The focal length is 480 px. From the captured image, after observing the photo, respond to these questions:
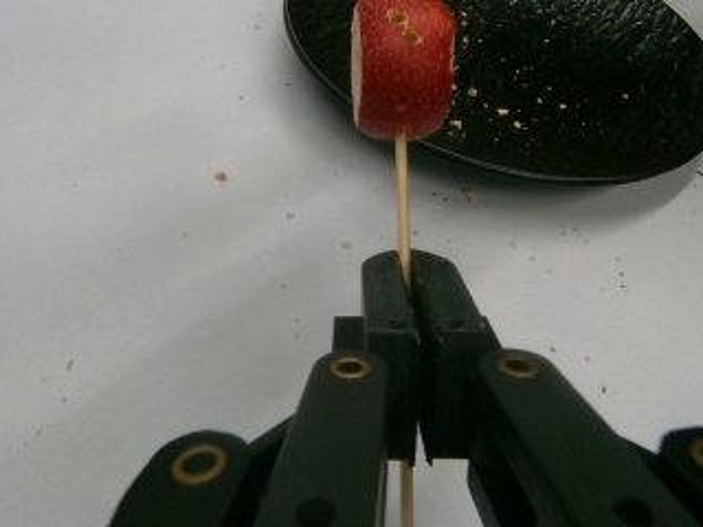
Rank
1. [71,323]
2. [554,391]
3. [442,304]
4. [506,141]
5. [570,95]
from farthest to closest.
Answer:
[570,95] > [506,141] > [71,323] > [442,304] > [554,391]

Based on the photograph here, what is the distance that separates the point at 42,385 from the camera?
13.4 centimetres

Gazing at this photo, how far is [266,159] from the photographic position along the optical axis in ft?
0.626

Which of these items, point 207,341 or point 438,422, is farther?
point 207,341

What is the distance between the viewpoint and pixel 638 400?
0.150 meters

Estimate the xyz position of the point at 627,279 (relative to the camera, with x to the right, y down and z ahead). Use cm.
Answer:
(10.3, 0.6, 17.7)

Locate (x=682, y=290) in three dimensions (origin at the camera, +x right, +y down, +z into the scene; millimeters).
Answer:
(124, 10, 176)

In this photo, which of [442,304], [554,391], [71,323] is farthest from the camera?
[71,323]

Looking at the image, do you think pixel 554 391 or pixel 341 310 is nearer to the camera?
pixel 554 391

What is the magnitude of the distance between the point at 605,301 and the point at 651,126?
0.090 metres

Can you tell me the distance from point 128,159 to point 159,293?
0.063 metres

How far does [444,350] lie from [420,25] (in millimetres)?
54

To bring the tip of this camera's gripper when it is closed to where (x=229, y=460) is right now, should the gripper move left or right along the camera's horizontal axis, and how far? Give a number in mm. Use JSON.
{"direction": "left", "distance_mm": 24}

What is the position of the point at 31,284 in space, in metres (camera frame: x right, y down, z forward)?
(-0.101, 0.007, 0.151)

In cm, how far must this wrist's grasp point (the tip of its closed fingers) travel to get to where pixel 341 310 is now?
4.6

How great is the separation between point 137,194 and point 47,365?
67 mm

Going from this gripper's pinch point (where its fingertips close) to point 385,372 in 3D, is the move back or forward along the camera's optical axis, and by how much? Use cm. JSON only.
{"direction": "back", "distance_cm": 4.3}

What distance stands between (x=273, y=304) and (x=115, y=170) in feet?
0.275

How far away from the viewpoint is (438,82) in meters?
0.083

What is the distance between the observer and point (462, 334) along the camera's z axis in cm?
7.3

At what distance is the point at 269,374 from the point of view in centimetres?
14.2

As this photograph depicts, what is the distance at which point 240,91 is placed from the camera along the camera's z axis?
0.696 feet

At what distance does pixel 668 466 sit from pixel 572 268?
133 millimetres

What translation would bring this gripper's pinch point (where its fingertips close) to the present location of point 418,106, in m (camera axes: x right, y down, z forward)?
(0.002, -0.035, -0.029)

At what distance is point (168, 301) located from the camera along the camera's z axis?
152 mm

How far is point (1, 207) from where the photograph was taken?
16.6 cm

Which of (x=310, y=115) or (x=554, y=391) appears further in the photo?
(x=310, y=115)
